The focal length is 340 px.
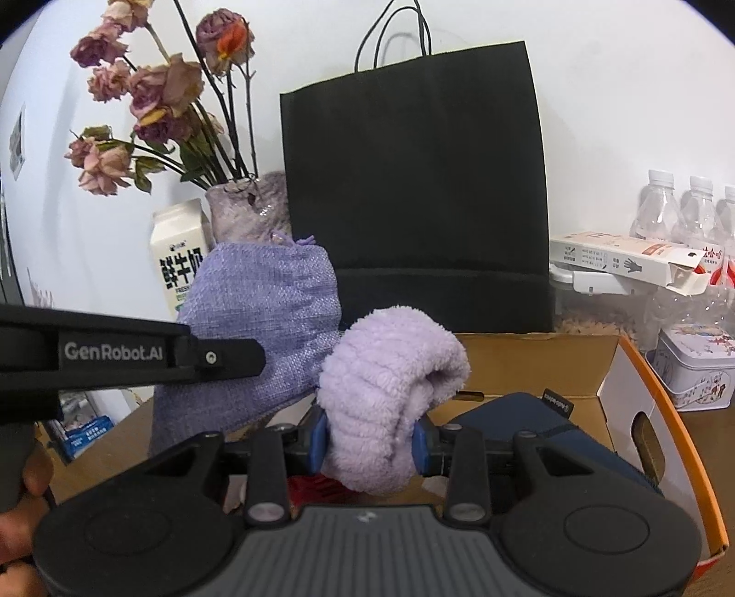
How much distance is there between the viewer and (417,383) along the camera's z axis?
12.4 cm

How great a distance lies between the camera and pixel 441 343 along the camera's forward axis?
0.129 meters

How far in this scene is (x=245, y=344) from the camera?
160 millimetres

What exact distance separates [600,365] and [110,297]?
3.592ft

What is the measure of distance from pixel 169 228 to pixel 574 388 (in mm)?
485

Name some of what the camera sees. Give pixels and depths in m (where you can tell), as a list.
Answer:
- open cardboard box (542,362): 0.282 m
- printed tin (693,367)
- dark navy fabric case (551,427): 0.141 m
- pale purple fleece cloth (391,394): 0.112 m
- long white carton (630,259): 0.212 m

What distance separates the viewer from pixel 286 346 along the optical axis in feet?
0.622

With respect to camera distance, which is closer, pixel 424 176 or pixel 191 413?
pixel 191 413

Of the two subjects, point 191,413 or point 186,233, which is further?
point 186,233

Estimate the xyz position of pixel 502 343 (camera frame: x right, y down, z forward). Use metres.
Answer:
(0.120, 0.011, 0.287)

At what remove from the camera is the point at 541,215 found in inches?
9.23

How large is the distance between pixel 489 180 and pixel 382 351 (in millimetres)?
199

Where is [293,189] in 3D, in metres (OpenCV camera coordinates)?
(-0.076, -0.145, 0.324)

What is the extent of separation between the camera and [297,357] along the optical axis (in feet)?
0.640

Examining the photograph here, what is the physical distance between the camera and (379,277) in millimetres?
323

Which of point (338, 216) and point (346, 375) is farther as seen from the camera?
point (338, 216)

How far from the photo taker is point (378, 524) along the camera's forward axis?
0.053 m

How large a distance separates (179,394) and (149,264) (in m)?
0.665
